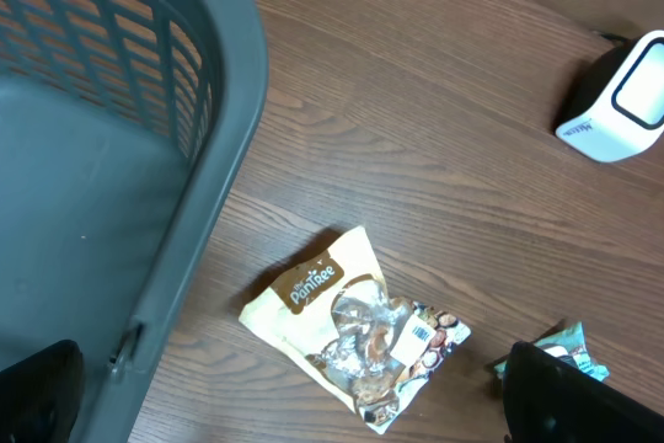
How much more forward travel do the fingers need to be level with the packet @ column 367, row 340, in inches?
About 9.9 inches
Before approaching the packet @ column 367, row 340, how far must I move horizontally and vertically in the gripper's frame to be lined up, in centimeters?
8.2 centimeters right and 22.2 centimeters down
